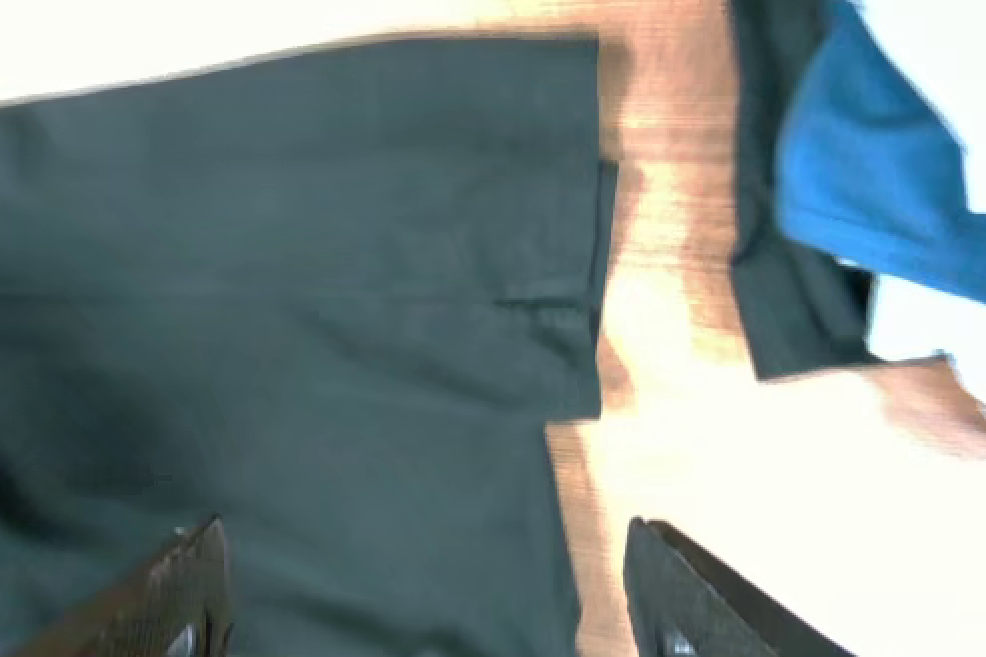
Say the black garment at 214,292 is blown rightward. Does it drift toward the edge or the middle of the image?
The middle

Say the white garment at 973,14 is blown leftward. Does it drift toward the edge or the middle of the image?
The middle

